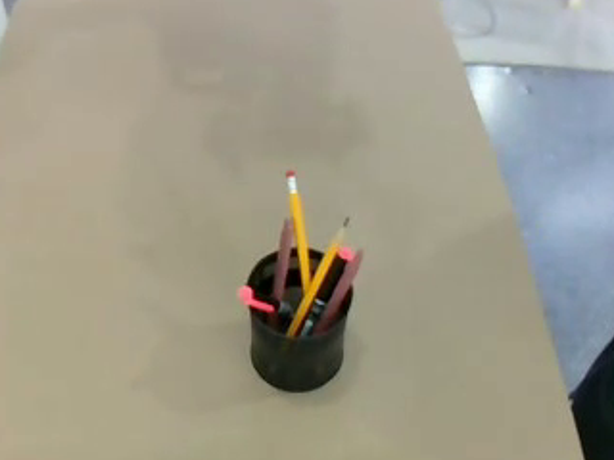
Point (158, 160) and the pen holder at (298, 340): which of them is farther from the lens?
Answer: Point (158, 160)
Depth check: is point (382, 332) in front of point (384, 179) from the camera's point of view? True or false?
Answer: True
What's the z-distance of point (378, 363) from the camera?
Answer: 60.4 cm
Please verify whether the lens is less than 120 cm from point (411, 181). True or false?
Answer: True
Estimate the distance from the camera to point (517, 115).
Answer: 221.0 cm
how far away is point (467, 41) from the camera in this shot
Answer: 243.2 cm
Estimate the real-world distance between the pen holder at (298, 340) and point (411, 181).
Answer: 28.6 cm
